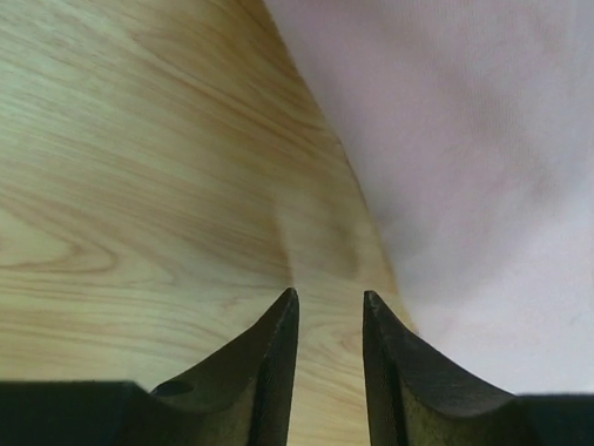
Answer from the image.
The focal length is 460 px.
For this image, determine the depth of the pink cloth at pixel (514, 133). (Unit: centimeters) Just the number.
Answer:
12.3
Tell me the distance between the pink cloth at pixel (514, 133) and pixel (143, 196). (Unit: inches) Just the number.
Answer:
4.0
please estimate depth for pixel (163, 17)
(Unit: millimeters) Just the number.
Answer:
102
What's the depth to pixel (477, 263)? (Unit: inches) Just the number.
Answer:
6.0
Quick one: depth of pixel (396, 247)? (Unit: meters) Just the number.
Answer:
0.152
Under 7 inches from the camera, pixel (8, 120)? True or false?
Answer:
True
